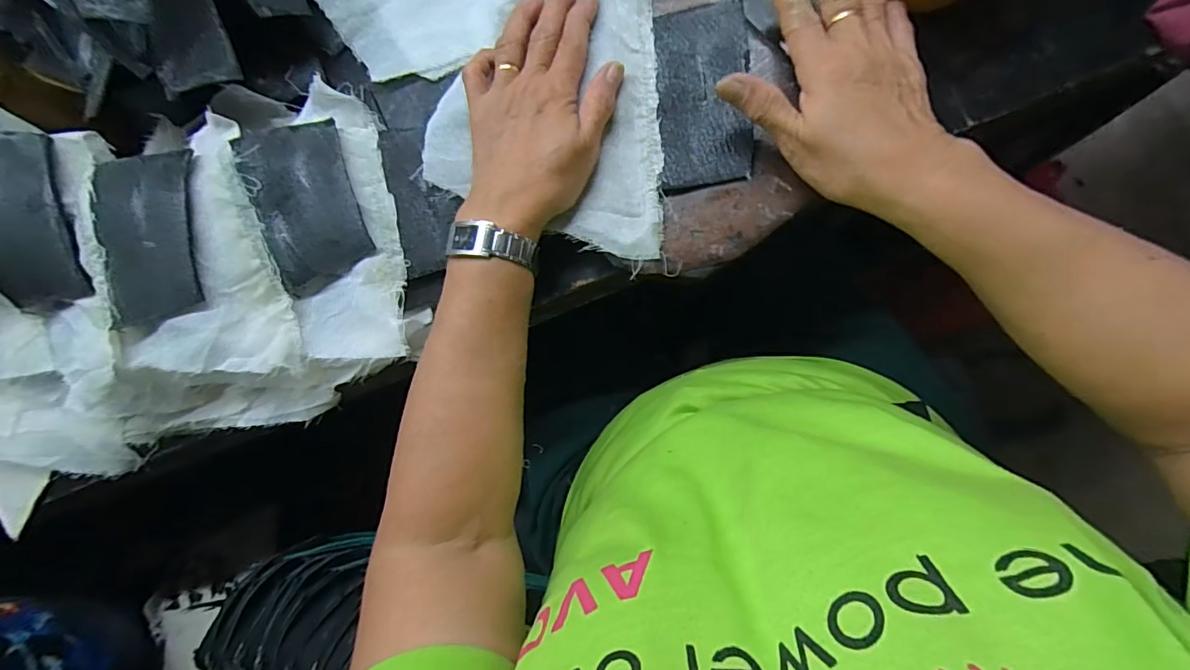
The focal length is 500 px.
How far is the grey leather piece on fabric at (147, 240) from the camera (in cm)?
32.2
